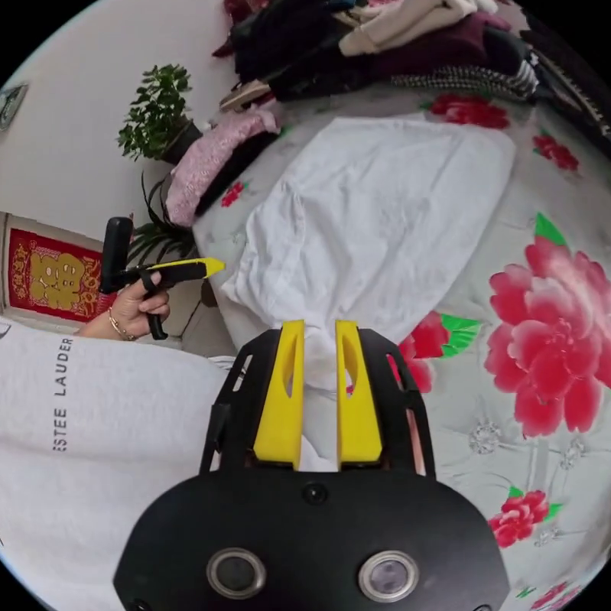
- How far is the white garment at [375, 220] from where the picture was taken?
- around 219 mm
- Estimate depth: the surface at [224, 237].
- around 402 mm
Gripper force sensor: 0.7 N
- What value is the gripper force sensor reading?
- 0.7 N
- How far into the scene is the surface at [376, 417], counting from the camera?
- around 64 mm
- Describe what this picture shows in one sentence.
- A gripper with yellow-tipped jaws is held over a white garment on a flowery tabletop, with a person holding a similar tool on the left and piles of clothes at the back.
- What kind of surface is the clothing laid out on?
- A table with a floral cover
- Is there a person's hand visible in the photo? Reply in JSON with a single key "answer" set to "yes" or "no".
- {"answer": "yes"}
